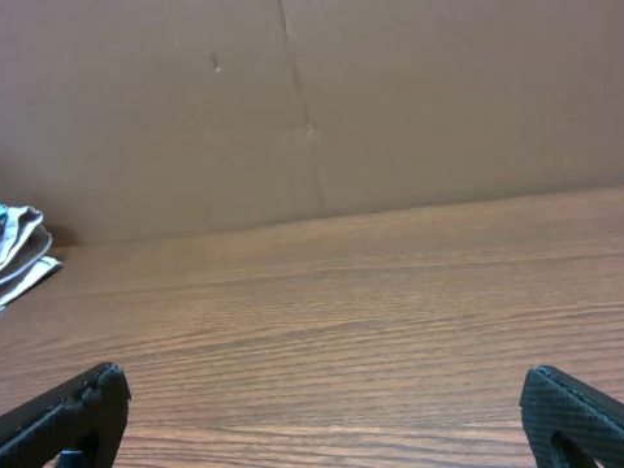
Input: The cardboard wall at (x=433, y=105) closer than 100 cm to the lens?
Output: yes
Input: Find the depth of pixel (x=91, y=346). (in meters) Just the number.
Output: 0.461
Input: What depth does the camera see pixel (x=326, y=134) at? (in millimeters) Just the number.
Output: 592
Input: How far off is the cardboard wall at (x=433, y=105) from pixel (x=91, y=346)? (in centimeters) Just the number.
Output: 50.5
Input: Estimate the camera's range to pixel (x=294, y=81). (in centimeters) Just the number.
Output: 56.1
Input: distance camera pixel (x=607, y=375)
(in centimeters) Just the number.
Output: 30.0
